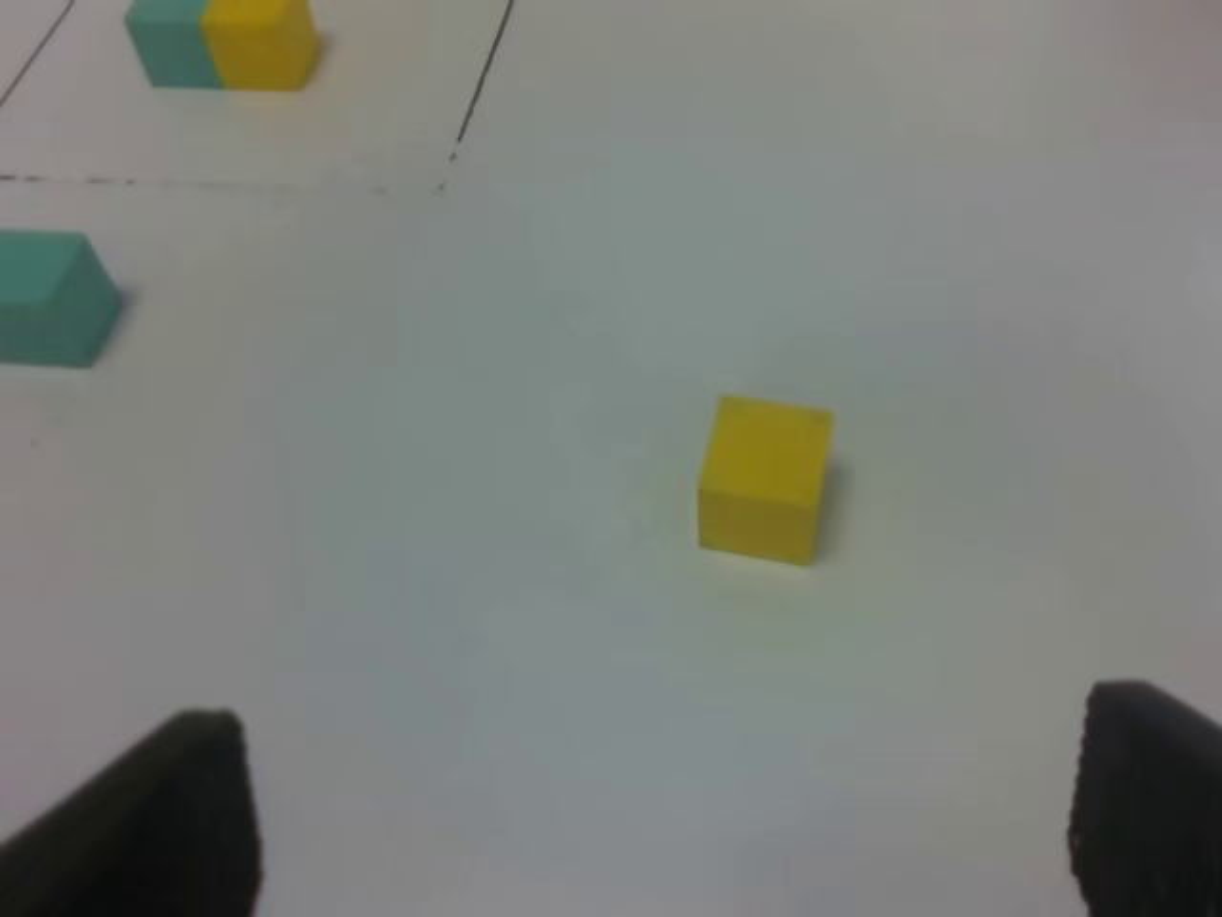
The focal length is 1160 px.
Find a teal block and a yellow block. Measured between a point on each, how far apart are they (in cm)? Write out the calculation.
Teal block: pixel (62, 300), depth ≈ 46.6 cm
Yellow block: pixel (260, 39), depth ≈ 57.4 cm
Gap in the image plane ≈ 15.0 cm
Depth gap = 57.4 - 46.6 = 10.8 cm
Straight-line distance = sqrt(gap in the image plane^2 + depth gap^2) = sqrt(15.0^2 + 10.8^2) = 18.5 cm
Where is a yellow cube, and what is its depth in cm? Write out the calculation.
Position in the image: (766, 463)
Opposite edges: (751, 555), (774, 404)
Span in pixels = sqrt((774 - 751)^2 + (555 - 404)^2) = 153 px
Physical span ≈ 5.3 cm
Depth = focal length * physical span / span in pixels = 1160 * 5.3 / 153 = 40.2 cm
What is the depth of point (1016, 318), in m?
0.477
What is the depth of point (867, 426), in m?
0.445
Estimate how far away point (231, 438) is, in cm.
45.6
